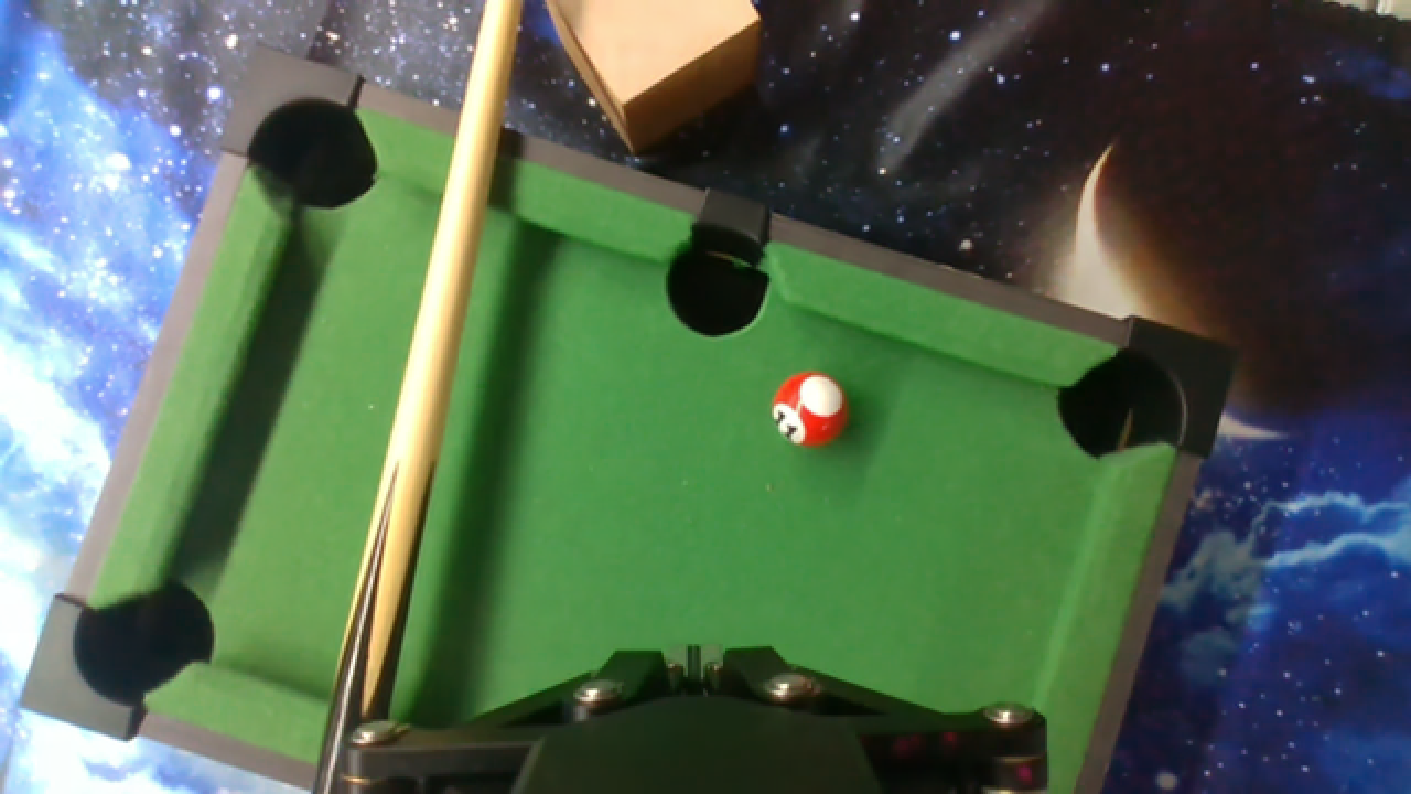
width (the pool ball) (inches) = 1
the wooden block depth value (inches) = 14
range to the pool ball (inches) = 13
